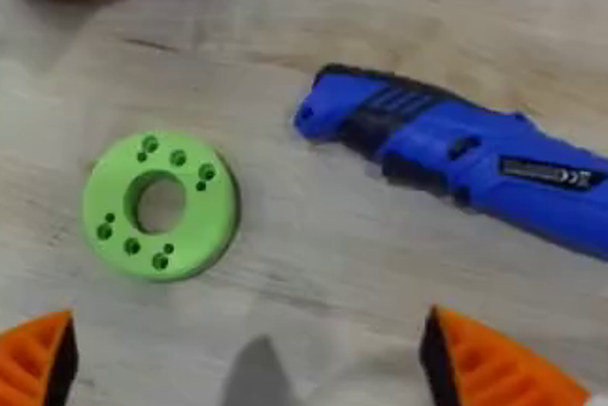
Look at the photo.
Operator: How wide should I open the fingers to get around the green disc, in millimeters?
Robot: 90 millimeters
